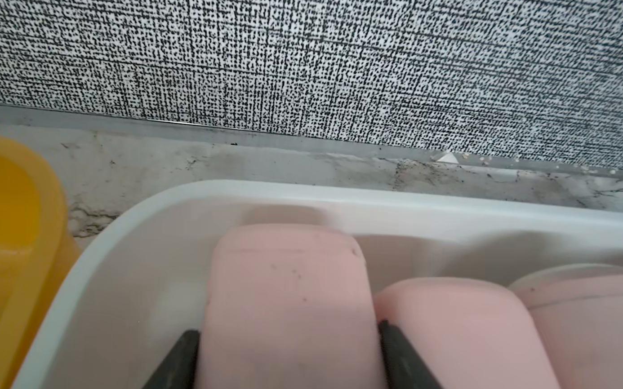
Q: Is the point at (285,60) nearer the camera than the point at (376,360), or is it the reverse?
[A] the point at (376,360) [B] the point at (285,60)
A: [A] the point at (376,360)
Q: Work out how far the point at (211,111) is from the camera's viewpoint.
[A] 12.4 cm [B] 53.9 cm [C] 25.8 cm
A: [C] 25.8 cm
Q: Where along the depth axis is the point at (118,112), counting from the camera?
[A] 25.3 cm [B] 13.4 cm
A: [A] 25.3 cm
Q: Order the point at (400,322) and the point at (312,167) by distance to the camera: which is closest?
[A] the point at (400,322) [B] the point at (312,167)
A: [A] the point at (400,322)
Q: From the camera, how far is the point at (470,386)?
[A] 5.2 cm [B] 16.9 cm [C] 9.3 cm
A: [C] 9.3 cm
